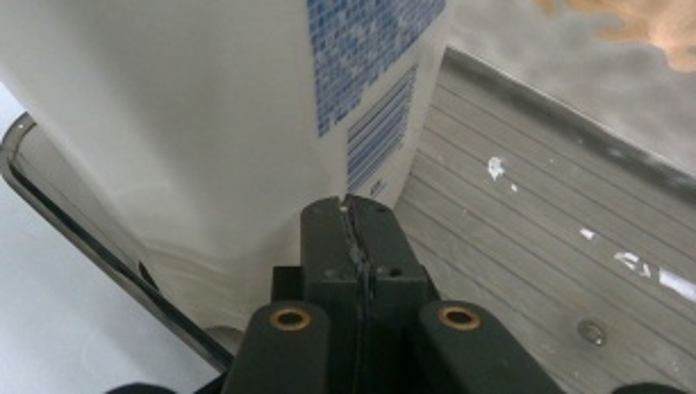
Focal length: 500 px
Prompt: Calculate the distance from the point at [622, 208] to the tray located at [547, 199]. Use centimetres. Reply in plain English.
Response: About 2.5 cm, straight-line.

Prompt: Calculate the distance from the point at [578, 333] to the point at [537, 304]. Use centimetres. Reply in plain English.
Response: About 1.4 cm, straight-line.

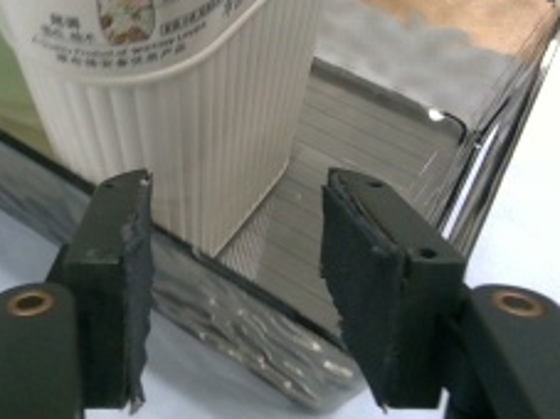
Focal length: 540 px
Prompt: Calculate the distance from the cream bottle located at [164, 48] to the dark tray located at [413, 122]. Use centimetres. Reply in plain English.
Response: About 18.0 cm, straight-line.

Prompt: Calculate the distance from the point at [452, 316] to the point at [146, 117]. Use centimetres. Reply in plain English.
Response: About 7.0 cm, straight-line.

